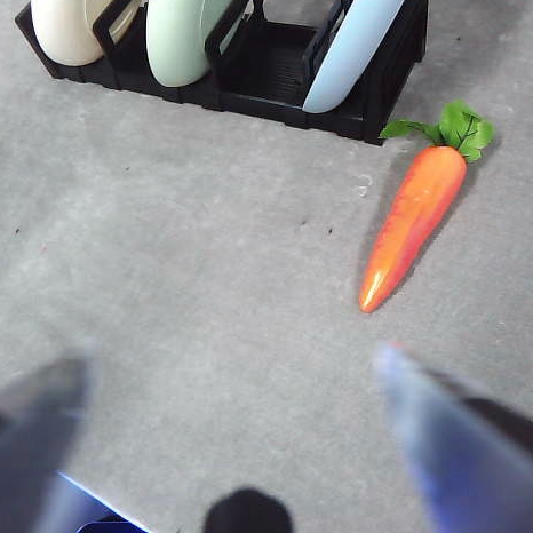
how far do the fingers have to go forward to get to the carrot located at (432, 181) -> about 0.260 meters
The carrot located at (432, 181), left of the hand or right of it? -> right
